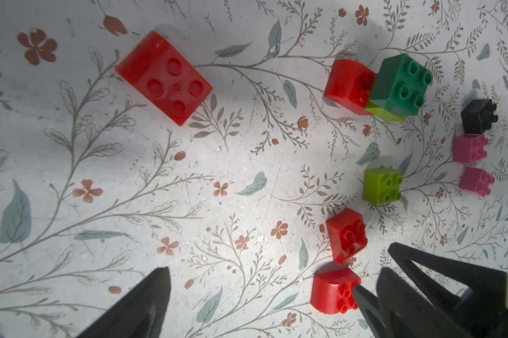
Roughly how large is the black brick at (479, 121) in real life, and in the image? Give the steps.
Actual size ≈ 4.4 cm
Edge pixels: (477, 99), (481, 134)
Size in pixels = √((481 - 477)² + (134 - 99)²) = 35 px
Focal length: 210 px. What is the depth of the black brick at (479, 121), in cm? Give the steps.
Distance = focal length · actual size / size in pixels = 210 · 4.4 / 35 = 26.4 cm
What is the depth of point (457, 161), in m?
0.292
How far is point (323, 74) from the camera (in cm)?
19.2
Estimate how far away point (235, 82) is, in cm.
16.2
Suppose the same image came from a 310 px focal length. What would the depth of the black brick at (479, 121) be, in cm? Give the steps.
Distance = focal length · actual size / size in pixels = 310 · 4.4 / 35 = 39.0 cm
